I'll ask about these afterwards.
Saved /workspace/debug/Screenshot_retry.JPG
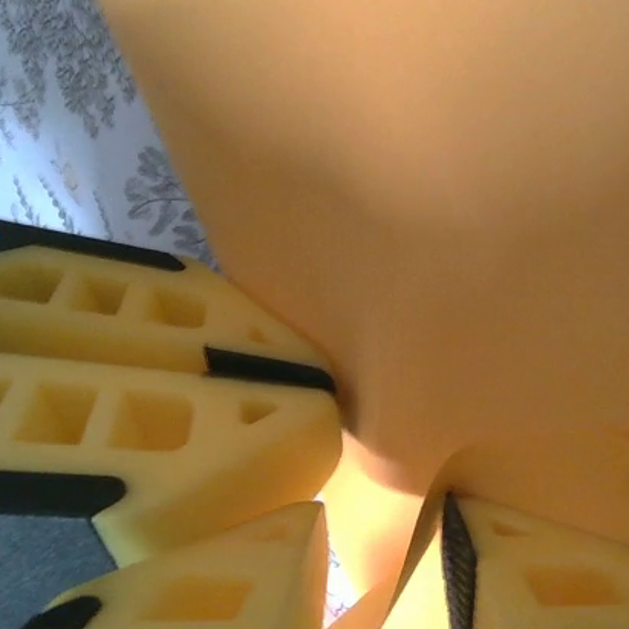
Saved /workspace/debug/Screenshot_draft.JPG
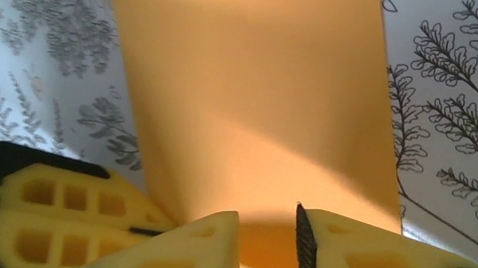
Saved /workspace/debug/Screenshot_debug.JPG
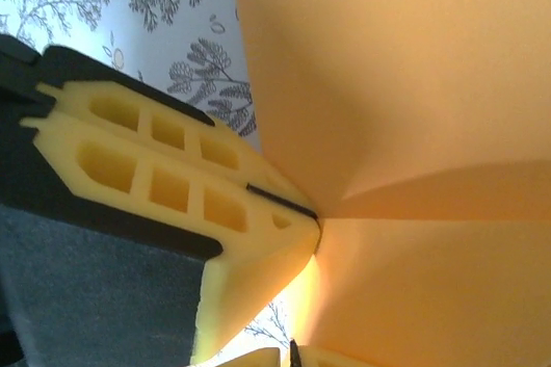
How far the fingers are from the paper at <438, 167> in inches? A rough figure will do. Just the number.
2
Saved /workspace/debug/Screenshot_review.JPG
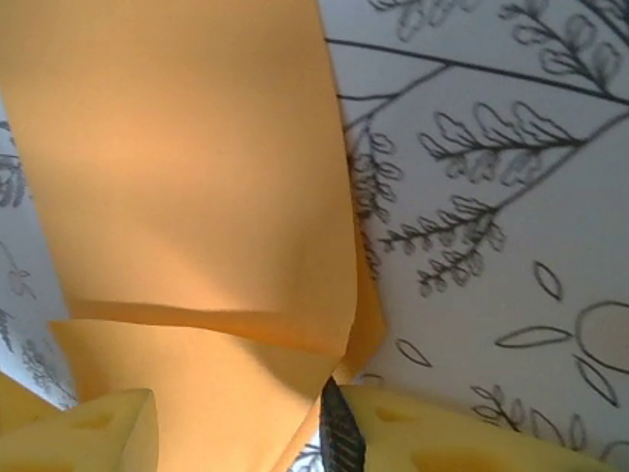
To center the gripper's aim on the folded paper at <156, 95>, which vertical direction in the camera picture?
up
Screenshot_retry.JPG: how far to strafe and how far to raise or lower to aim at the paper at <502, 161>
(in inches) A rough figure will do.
0 to the right / 2 up
